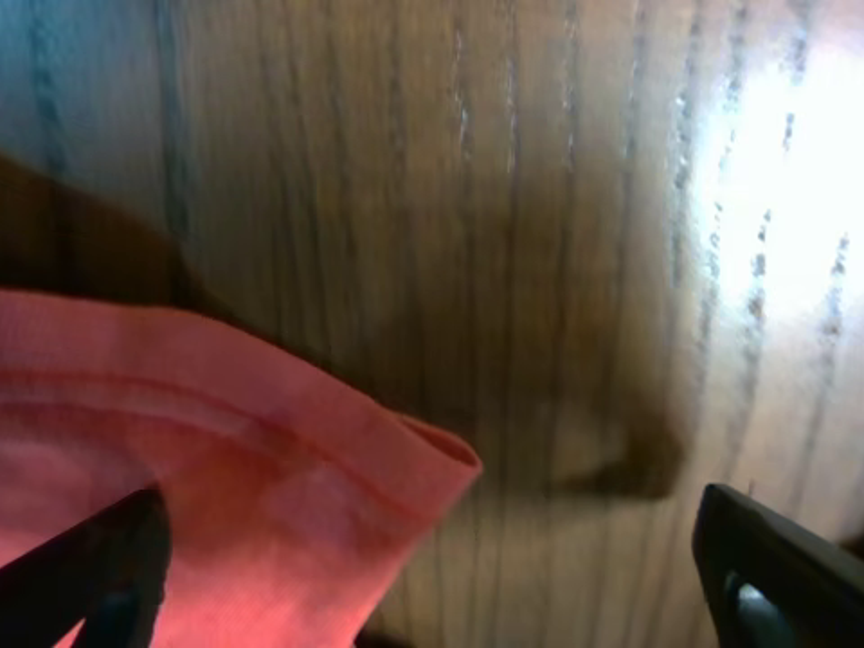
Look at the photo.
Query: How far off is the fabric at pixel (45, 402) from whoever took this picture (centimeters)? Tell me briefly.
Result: Roughly 9.0 cm from the viewpoint.
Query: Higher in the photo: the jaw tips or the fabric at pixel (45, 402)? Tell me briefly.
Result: In the photo, the fabric at pixel (45, 402) appears higher than the jaw tips.
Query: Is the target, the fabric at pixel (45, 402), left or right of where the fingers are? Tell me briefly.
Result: Looks like left.
